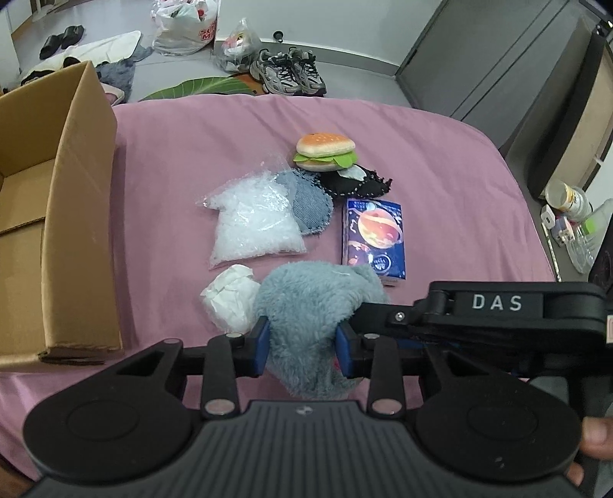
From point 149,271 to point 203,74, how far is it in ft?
3.362

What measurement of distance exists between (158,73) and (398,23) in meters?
1.056

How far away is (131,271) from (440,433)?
209 millimetres

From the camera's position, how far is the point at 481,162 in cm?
32.9

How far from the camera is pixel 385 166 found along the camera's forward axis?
0.903 ft

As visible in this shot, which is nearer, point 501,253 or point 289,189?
point 289,189

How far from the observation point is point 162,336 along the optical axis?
173mm

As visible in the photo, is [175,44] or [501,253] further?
[175,44]

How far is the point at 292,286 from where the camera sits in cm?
14.6

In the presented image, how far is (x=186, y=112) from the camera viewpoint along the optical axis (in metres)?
0.241

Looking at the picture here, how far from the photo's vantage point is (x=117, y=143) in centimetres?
21.2

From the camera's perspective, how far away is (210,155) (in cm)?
23.2

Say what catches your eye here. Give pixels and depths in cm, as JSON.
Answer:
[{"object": "pink bed", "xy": [421, 160], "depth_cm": 29.4}, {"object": "cardboard box", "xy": [76, 215], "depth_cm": 12.3}, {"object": "fluffy blue toy", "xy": [307, 306], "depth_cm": 13.8}]

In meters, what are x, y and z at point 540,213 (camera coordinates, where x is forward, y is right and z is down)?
(0.417, 0.473, -0.085)

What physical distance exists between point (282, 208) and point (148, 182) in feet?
0.389

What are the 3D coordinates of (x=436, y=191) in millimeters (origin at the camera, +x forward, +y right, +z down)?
(281, 145, -71)

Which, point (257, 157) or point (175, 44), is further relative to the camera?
point (175, 44)

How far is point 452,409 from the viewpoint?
5.4cm
